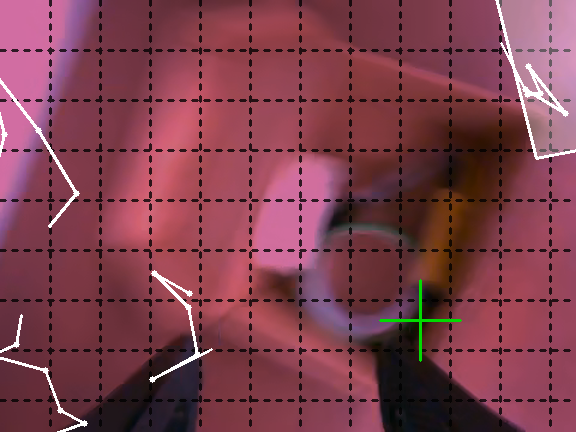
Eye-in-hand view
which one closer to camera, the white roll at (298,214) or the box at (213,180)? Pretty sure it's the white roll.
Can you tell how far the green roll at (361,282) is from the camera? I'd estimate 13.5 inches.
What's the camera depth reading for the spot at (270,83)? Depth: 14.6 inches.
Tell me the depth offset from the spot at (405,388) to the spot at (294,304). Depth difference is 10.0 inches.
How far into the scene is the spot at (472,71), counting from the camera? Somewhere near 12.9 inches.
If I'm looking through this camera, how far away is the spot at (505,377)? Estimated at 12.8 inches.
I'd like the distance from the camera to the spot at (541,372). 12.5 inches from the camera.
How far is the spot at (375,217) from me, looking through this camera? Looks like 13.6 inches.
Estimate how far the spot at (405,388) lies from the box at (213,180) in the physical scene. I'd say 13.0 inches.
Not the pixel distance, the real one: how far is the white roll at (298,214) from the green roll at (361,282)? Around 3.8 inches.
